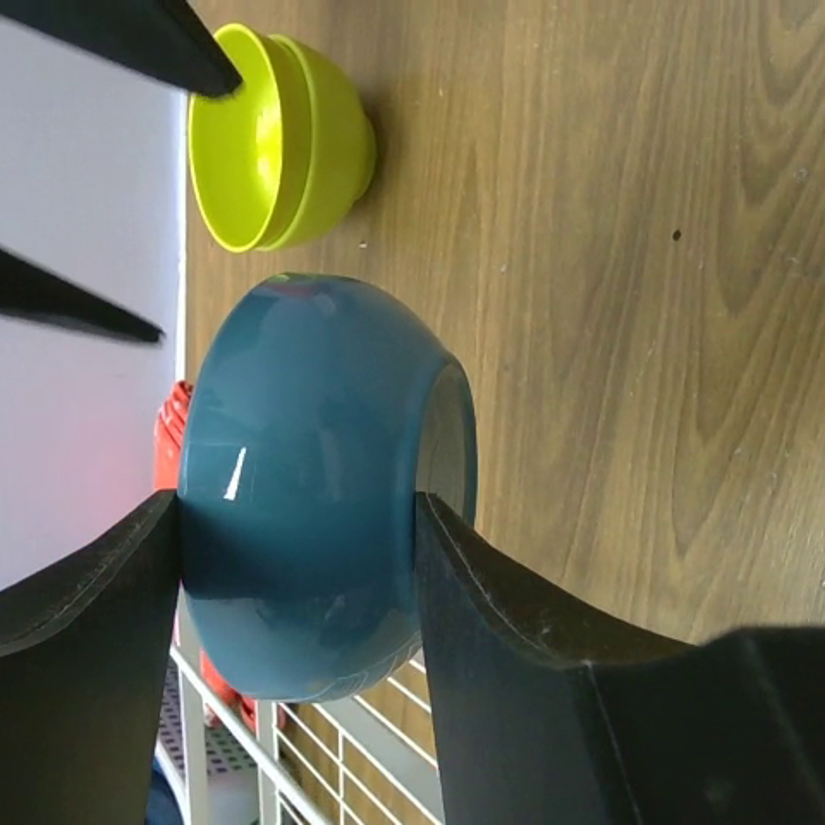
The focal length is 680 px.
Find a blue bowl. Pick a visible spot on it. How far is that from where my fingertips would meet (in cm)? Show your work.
Where the fingertips would meet: at (300, 505), depth ≈ 14.9 cm
Blue bowl: at (334, 408), depth ≈ 13.6 cm
Forward = object depth − fingertip depth = 13.6 − 14.9 = -1.3 cm
Right of the fingertips ≈ 0.7 cm
Down from the fingertips ≈ -2.1 cm
Straight-line distance = √(forward² + right² + down²) = √((-1.3)² + 0.7² + (-2.1)²) = 2.6 cm
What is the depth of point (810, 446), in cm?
20.9
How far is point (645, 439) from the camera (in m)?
0.26
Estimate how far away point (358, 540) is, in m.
0.13
